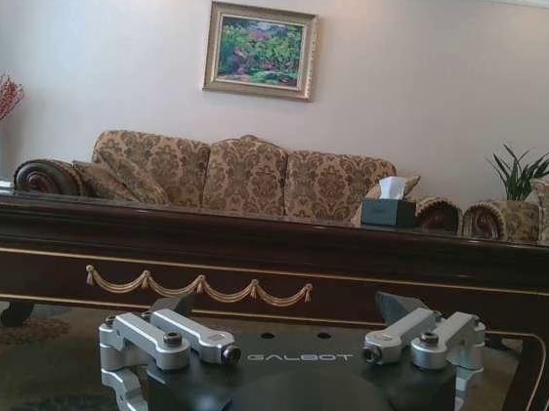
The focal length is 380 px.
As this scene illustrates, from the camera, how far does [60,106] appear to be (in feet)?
8.589

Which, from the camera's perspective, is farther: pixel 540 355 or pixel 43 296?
pixel 540 355

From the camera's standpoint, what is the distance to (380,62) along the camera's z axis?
279.3 cm

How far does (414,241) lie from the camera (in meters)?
0.733

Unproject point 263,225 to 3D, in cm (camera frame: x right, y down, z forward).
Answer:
(-2.1, 3.7, 71.1)

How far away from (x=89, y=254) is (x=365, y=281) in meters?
0.534

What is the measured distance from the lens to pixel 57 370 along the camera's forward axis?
104.3 centimetres

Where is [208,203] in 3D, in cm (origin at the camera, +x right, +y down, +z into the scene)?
(-40.2, -1.1, 231.6)

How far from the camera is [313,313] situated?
0.750 meters

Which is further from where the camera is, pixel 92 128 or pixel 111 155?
pixel 92 128

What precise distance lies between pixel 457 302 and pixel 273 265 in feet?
1.248

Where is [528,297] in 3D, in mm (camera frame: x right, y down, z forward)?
(517, 187, 775)

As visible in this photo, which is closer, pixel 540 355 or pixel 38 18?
pixel 540 355

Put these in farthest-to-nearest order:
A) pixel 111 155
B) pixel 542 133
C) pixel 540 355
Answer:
pixel 542 133 → pixel 111 155 → pixel 540 355

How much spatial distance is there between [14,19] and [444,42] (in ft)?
10.040

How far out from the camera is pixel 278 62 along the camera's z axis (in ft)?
8.954

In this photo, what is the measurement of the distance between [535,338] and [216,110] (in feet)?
7.691

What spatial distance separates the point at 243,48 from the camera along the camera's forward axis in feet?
8.888

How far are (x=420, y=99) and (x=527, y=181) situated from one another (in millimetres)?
908

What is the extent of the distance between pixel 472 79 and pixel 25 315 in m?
3.105

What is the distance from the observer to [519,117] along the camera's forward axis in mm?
2871

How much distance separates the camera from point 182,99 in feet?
8.810

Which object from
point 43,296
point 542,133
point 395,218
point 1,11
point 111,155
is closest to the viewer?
point 43,296
